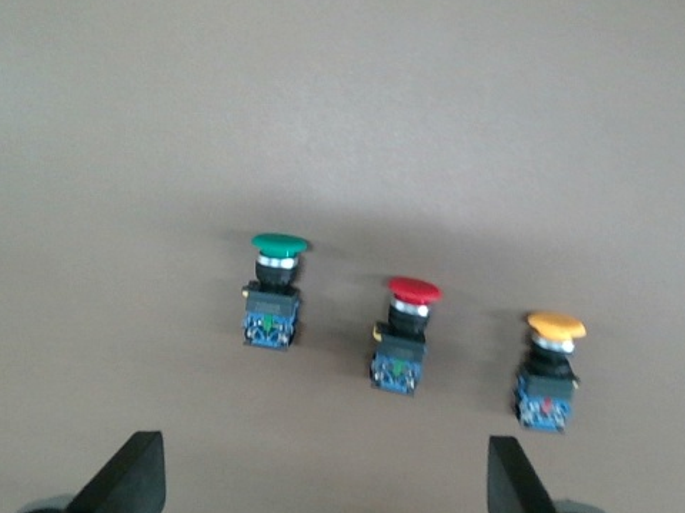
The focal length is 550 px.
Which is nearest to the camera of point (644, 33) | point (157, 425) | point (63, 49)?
point (644, 33)

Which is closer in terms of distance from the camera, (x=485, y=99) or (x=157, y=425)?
(x=485, y=99)

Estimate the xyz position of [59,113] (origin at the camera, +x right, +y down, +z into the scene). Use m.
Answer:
(-0.207, -0.105, 0.410)

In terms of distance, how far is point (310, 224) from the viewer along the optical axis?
40.7cm

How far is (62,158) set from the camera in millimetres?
414

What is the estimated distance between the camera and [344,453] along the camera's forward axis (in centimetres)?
43.0

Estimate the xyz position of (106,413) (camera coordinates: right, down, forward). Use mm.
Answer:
(-184, 123, 440)

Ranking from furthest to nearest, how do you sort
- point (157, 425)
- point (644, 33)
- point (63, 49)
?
point (157, 425) → point (63, 49) → point (644, 33)

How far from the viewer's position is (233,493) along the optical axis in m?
0.441

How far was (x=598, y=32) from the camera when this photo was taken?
0.374 m

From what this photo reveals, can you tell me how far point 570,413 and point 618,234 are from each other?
0.134 metres

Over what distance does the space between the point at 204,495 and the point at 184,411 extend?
0.233ft

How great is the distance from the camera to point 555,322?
1.253ft

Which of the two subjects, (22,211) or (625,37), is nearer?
(625,37)

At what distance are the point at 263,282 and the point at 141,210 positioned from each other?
0.359 ft

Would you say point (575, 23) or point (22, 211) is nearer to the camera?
point (575, 23)

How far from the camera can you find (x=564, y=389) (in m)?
0.382

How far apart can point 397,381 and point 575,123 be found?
22.3cm

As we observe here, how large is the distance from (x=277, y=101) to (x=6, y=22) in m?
0.204

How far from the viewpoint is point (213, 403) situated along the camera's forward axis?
1.418ft

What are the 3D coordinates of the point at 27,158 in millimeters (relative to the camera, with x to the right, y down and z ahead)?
(-233, -73, 416)

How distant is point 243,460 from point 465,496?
6.93 inches

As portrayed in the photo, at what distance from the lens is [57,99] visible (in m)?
0.408
